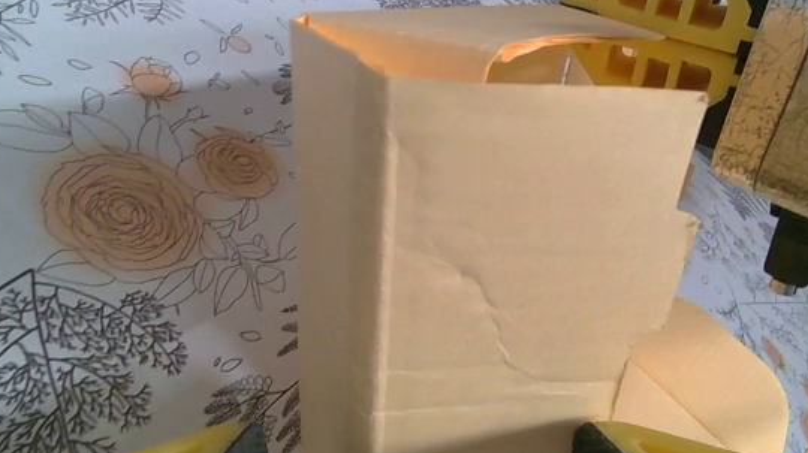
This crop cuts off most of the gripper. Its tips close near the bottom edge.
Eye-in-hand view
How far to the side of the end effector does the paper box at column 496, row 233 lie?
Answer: right 0.8 centimetres
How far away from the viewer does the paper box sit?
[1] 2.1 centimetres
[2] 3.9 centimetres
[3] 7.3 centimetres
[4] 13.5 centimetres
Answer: [3]
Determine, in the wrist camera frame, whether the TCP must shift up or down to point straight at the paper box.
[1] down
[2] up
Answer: [2]
